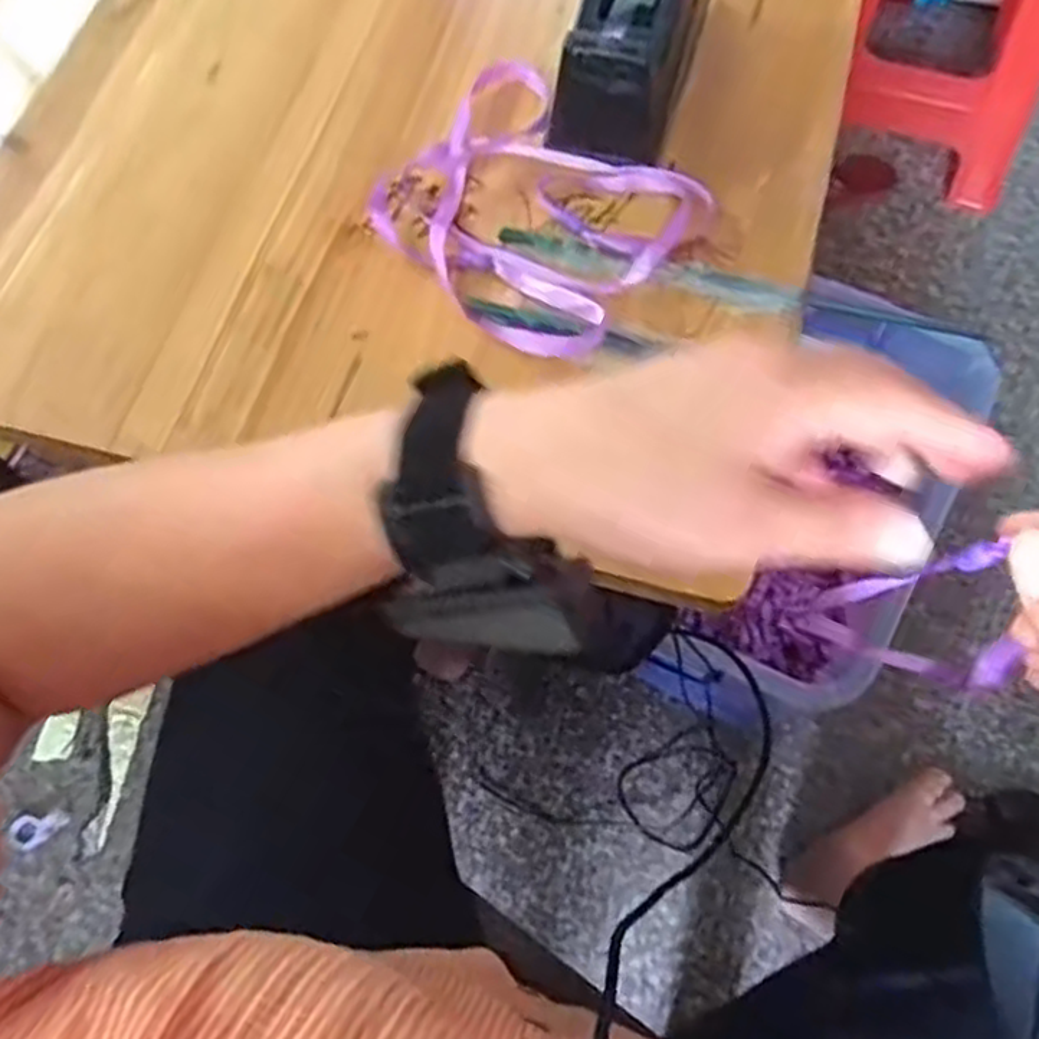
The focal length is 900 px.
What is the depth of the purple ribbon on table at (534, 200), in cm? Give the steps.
Edge pixels: (407, 165), (607, 345)
True span ≈ 13.7 cm
Span in pixels = √((607 − 407)² + (345 − 165)²) = 269 px
Distance from the camera = focal length × true span / span in pixels = 900 × 13.7 / 269 = 45.8 cm
